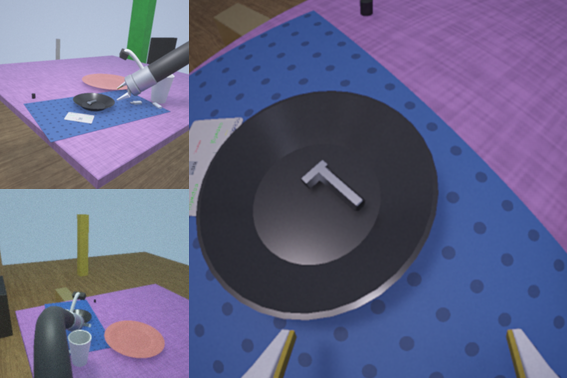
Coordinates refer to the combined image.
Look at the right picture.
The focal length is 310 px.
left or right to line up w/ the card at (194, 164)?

left

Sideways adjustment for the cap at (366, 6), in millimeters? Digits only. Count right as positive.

-43

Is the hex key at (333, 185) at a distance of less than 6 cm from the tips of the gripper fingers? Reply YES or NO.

NO

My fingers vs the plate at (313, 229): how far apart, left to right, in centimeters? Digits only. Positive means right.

-5.4

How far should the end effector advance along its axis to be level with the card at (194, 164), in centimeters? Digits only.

10.3

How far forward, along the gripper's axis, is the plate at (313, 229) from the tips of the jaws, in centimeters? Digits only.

6.5

